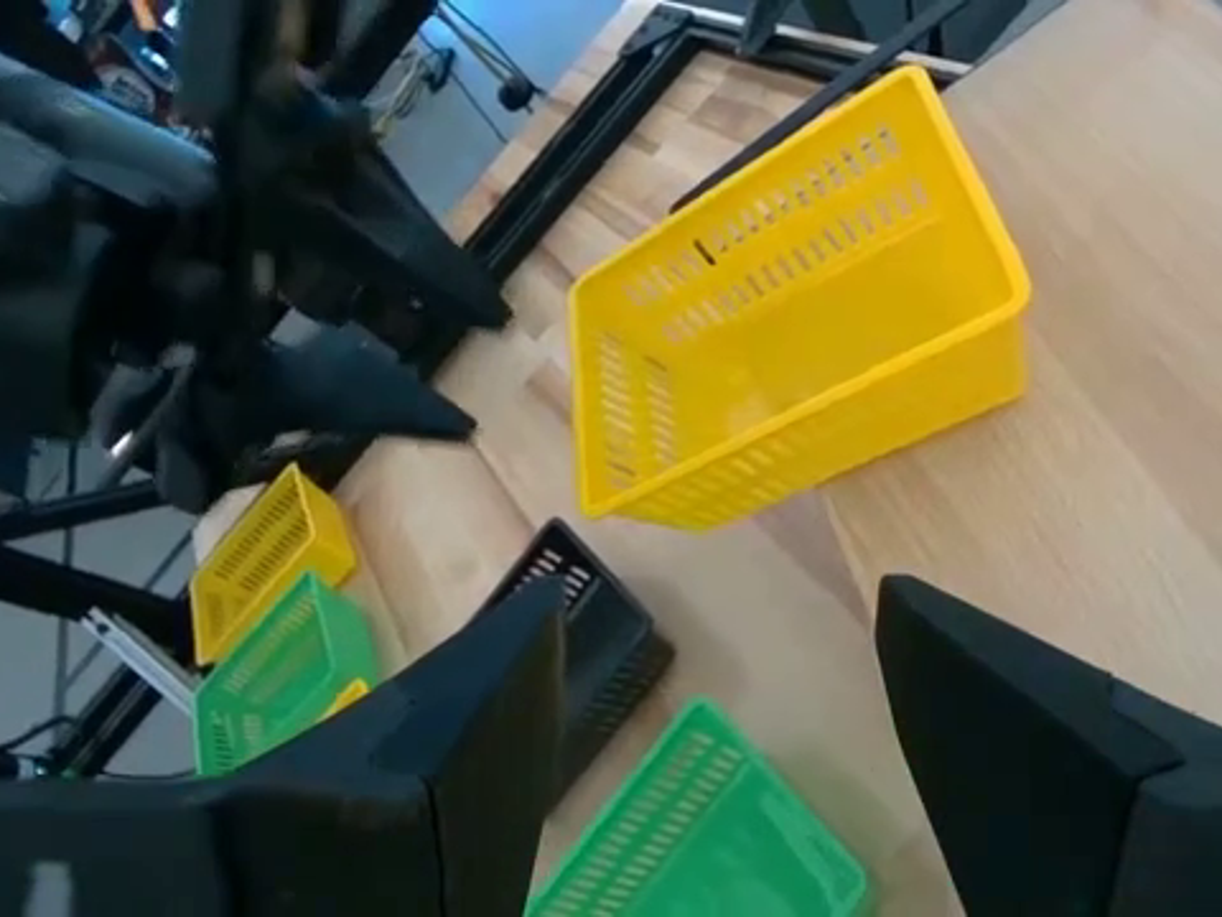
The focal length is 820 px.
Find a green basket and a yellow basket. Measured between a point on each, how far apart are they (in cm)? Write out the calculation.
Green basket: pixel (301, 661), depth: about 66.5 cm
Yellow basket: pixel (795, 327), depth: about 33.1 cm
Offset in the image plane: about 40.6 cm
Depth offset = 66.5 - 33.1 = 33.4 cm
Straight-line distance = sqrt(offset in the image plane^2 + depth offset^2) = sqrt(40.6^2 + 33.4^2) = 52.6 cm
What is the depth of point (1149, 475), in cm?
22.9
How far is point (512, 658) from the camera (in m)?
0.078
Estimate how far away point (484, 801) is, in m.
0.069
